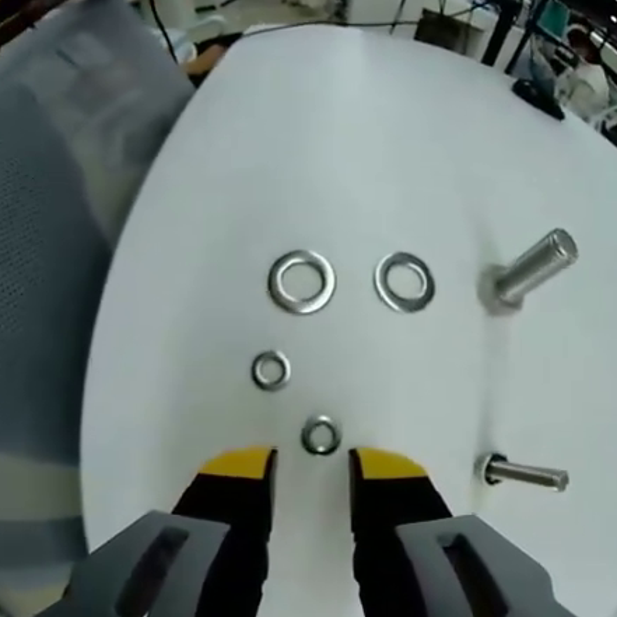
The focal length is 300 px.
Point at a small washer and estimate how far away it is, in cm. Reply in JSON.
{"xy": [396, 302], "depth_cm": 15.2}
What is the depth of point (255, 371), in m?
0.141
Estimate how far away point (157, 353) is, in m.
0.143
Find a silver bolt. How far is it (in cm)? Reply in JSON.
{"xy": [495, 467], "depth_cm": 11.6}
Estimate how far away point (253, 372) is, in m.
0.141
